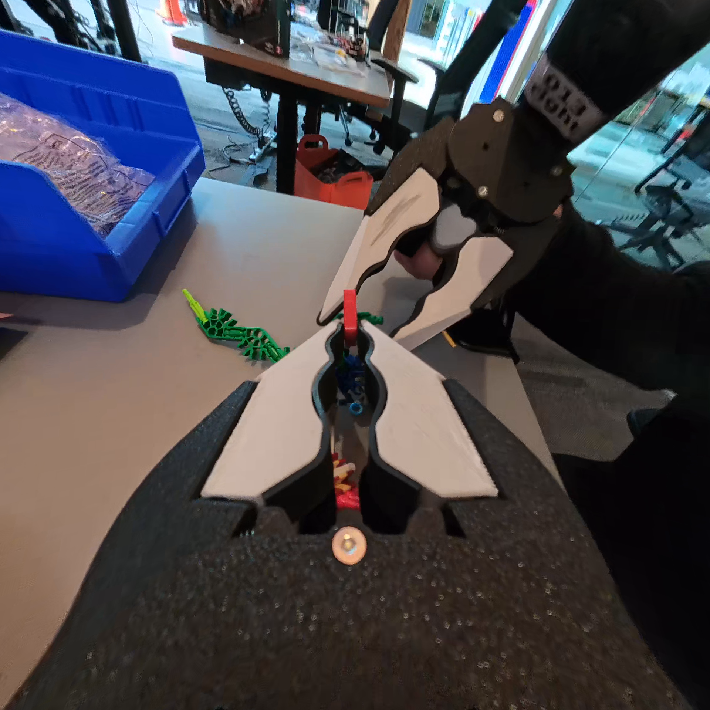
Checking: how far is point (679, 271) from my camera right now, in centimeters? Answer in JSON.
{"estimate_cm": 27.9}
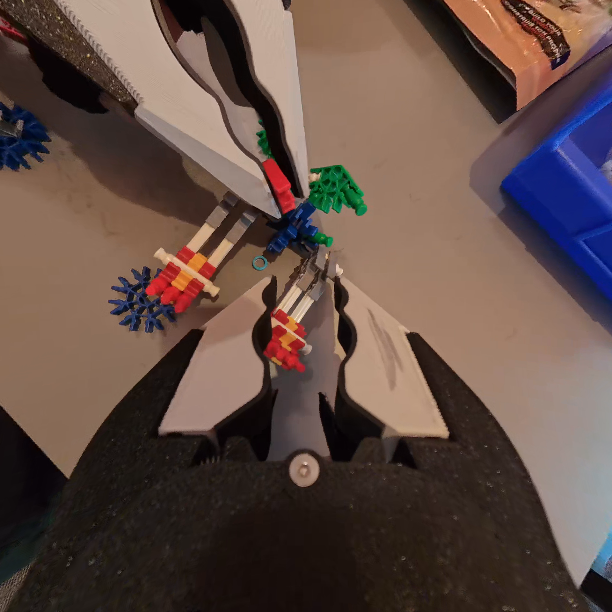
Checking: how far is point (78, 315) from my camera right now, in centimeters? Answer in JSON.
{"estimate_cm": 14.6}
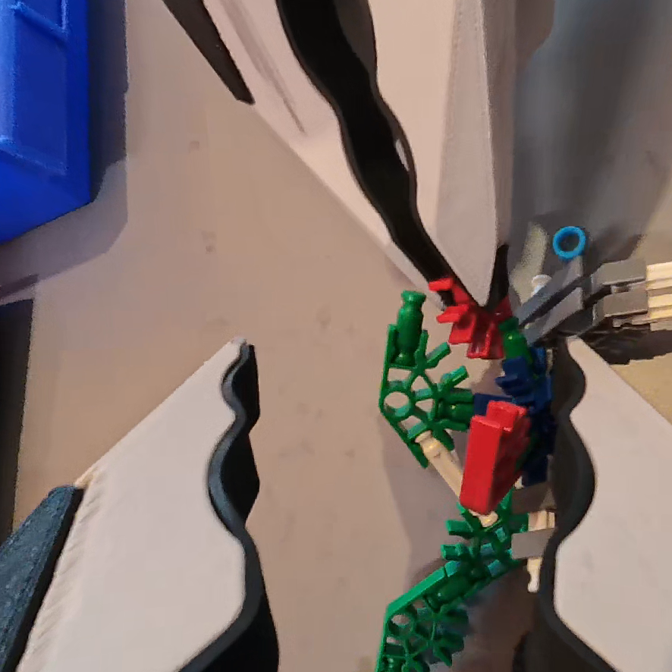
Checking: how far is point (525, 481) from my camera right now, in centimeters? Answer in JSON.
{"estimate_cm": 15.2}
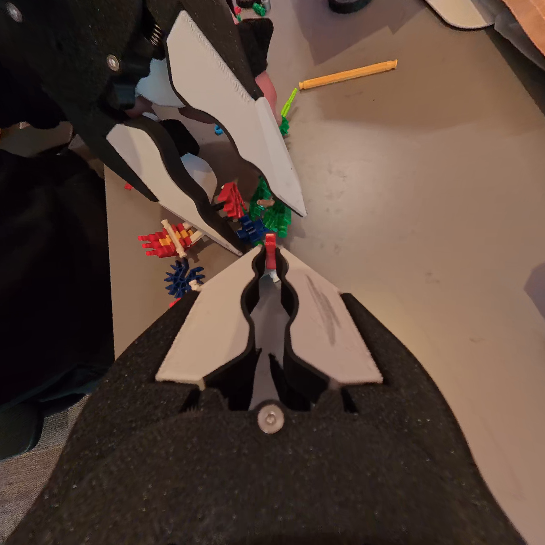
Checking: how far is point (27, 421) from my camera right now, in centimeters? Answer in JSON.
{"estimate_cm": 33.2}
